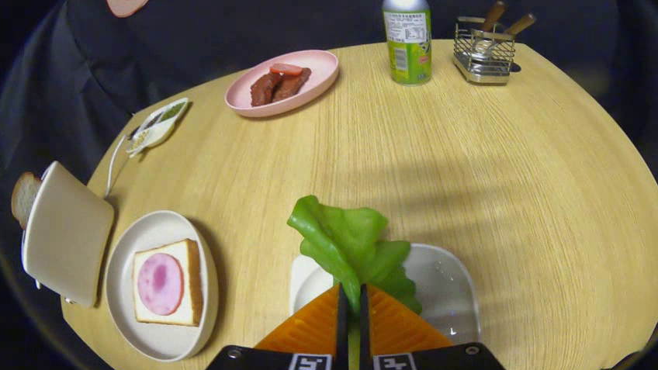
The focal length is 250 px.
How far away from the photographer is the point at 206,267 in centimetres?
20.1

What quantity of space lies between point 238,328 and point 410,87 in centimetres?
39.4

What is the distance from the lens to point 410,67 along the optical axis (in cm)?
29.7

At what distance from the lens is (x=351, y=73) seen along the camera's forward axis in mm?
388

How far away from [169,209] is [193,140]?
15.6cm

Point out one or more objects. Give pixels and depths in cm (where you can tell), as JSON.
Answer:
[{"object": "round wooden table", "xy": [472, 150], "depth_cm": 23.4}, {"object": "green-labelled bottle", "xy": [407, 32], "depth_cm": 24.6}, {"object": "wire basket", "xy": [485, 49]}, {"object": "leafy greens", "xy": [348, 240], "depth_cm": 16.4}, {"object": "round white plate", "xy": [124, 290]}, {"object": "pink plate", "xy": [316, 71], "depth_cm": 41.6}]

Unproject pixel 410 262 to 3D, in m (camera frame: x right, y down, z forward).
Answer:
(0.061, 0.068, 0.178)

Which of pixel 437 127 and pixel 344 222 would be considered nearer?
pixel 344 222

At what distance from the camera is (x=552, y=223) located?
0.164 metres

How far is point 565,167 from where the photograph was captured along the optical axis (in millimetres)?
186

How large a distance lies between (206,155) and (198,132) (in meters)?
0.094

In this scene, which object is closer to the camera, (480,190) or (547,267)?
(547,267)

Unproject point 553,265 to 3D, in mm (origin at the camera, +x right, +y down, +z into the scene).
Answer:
(189, 81, 143)

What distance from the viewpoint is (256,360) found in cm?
6.4

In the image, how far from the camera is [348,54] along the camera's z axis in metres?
0.447

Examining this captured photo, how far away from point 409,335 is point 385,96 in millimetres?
322

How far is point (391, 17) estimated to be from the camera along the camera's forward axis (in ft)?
0.764

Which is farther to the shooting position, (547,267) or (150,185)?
(150,185)
